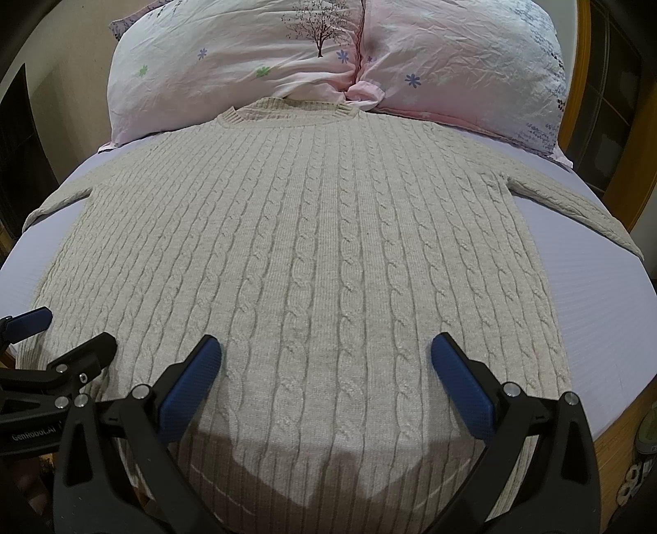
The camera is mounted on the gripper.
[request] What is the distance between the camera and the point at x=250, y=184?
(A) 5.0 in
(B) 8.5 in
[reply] B
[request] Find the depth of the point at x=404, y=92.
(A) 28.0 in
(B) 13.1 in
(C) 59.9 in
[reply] B
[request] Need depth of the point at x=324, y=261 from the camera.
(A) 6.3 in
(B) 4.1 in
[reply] A
